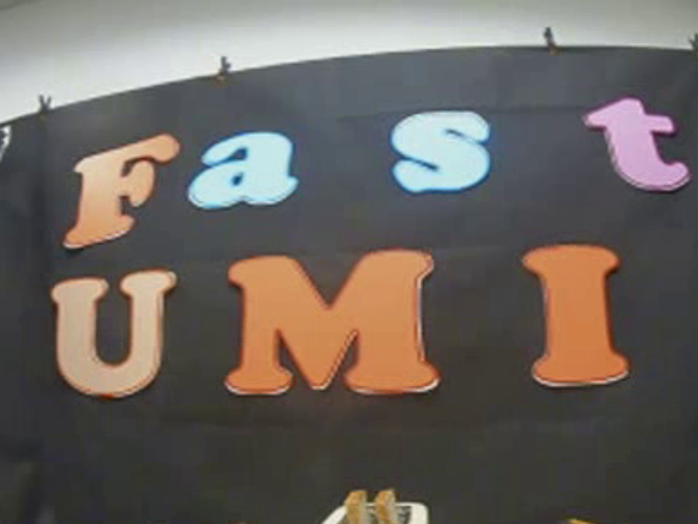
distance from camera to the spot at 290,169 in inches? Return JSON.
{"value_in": 43.9}
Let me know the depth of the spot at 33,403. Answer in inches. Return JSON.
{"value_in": 39.3}
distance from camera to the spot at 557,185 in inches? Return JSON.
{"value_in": 38.0}
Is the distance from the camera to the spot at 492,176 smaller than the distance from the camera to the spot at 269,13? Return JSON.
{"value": true}
